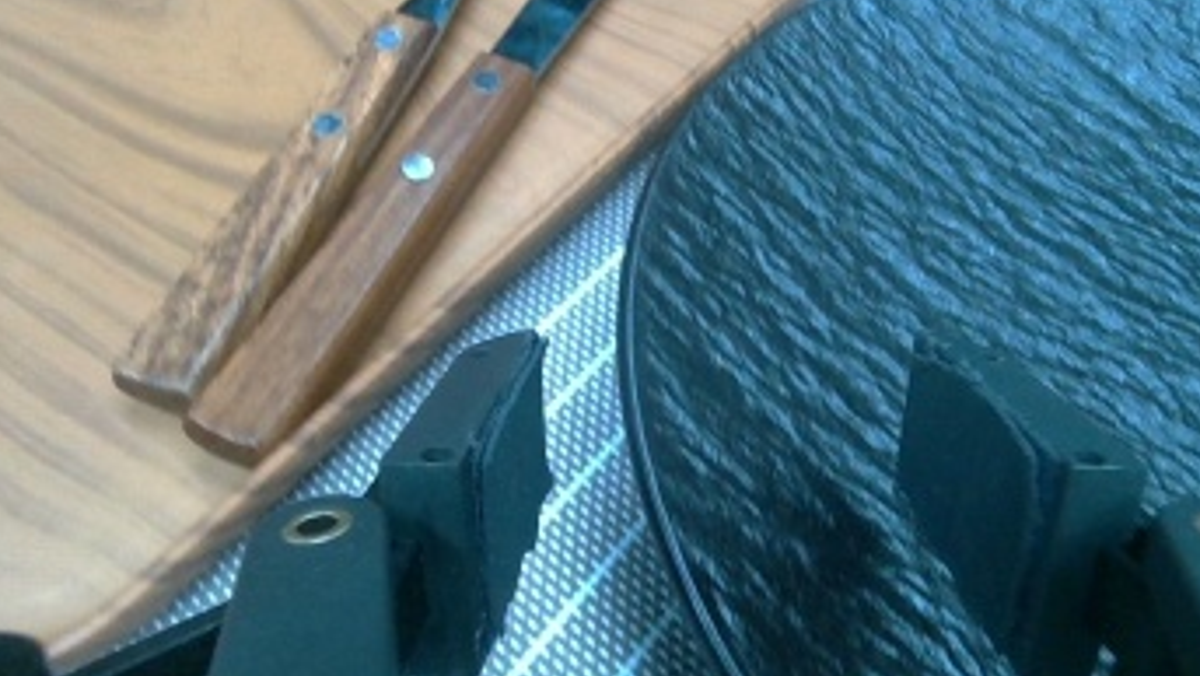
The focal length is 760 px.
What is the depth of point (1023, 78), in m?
0.165
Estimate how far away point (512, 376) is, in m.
0.088
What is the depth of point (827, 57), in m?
0.156
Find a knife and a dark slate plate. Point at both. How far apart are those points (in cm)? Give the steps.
Knife: pixel (274, 222), depth ≈ 13.6 cm
Dark slate plate: pixel (1058, 152), depth ≈ 15.9 cm
Difference across the image ≈ 15.4 cm
Depth difference = 15.9 - 13.6 = 2.3 cm
Straight-line distance = √(difference across the image² + depth difference²) = √(15.4² + 2.3²) = 15.6 cm
